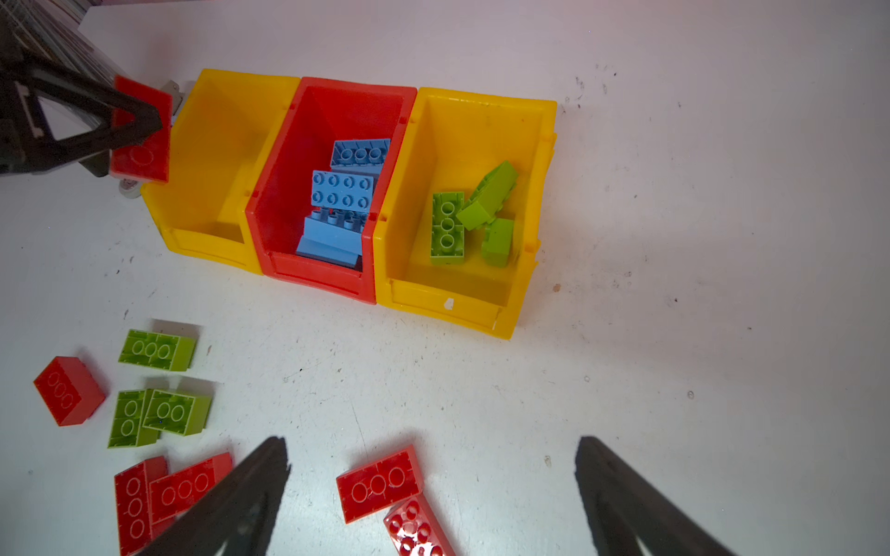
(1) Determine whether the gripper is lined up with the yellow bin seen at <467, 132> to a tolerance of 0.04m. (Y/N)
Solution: N.
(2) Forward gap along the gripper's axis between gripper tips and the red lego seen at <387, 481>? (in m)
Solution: ~0.093m.
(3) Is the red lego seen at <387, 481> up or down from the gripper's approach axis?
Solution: Down.
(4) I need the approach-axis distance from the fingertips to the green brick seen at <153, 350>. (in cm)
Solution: ~19.6cm.
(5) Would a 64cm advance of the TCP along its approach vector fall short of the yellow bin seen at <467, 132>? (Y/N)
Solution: N.
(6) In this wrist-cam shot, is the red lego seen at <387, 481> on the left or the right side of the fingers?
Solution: Left.
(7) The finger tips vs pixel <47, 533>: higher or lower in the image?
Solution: Higher.
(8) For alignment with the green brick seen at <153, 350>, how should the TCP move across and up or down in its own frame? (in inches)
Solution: 11.0in left, 4.8in down.
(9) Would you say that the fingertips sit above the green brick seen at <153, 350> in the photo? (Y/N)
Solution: N.
